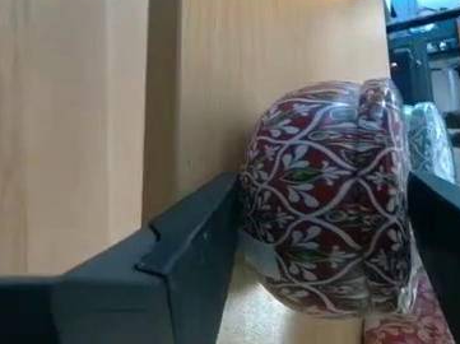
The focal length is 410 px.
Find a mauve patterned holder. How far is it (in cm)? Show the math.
Position in the image: (323, 198)
Edges: (318, 83), (332, 316)
Size in pixels = √((332 - 318)² + (316 - 83)²) = 233 px
Actual size ≈ 5.4 cm
Distance from the camera = focal length × actual size / size in pixels = 410 × 5.4 / 233 = 9.5 cm
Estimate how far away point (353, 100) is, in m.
0.097
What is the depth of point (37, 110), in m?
0.213
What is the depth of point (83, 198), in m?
0.228
